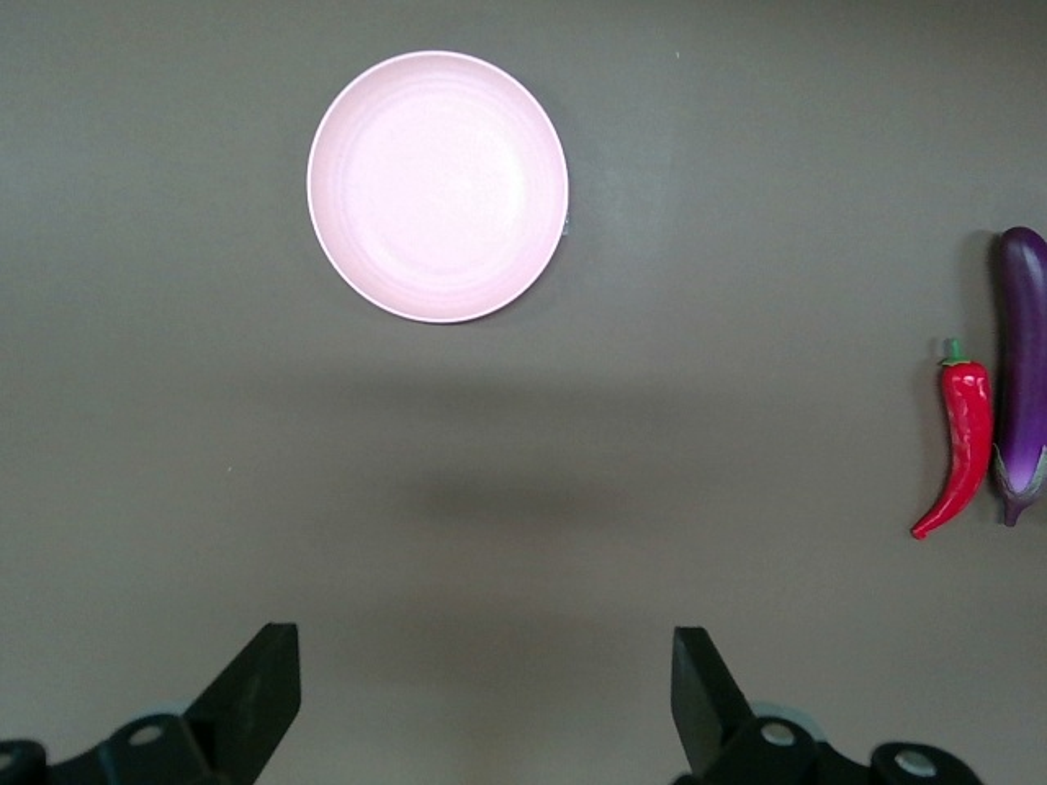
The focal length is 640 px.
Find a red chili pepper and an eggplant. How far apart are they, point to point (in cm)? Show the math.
Red chili pepper: pixel (966, 380), depth: about 50.8 cm
Eggplant: pixel (1020, 462), depth: about 51.8 cm
Gap across the image: about 8.5 cm
Depth gap = 51.8 - 50.8 = 1.0 cm
Total distance = sqrt(gap across the image^2 + depth gap^2) = sqrt(8.5^2 + 1.0^2) = 8.6 cm
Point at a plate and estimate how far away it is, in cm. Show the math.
Position in the image: (437, 167)
Edge pixels: (437, 51), (437, 321)
Apparent size = 321 - 51 = 270 px
Physical size: about 20.0 cm
Depth = focal length * physical size / apparent size = 640 * 20.0 / 270 = 47.4 cm
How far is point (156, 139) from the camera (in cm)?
49.6
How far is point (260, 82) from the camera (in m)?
0.488
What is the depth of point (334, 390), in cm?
53.1
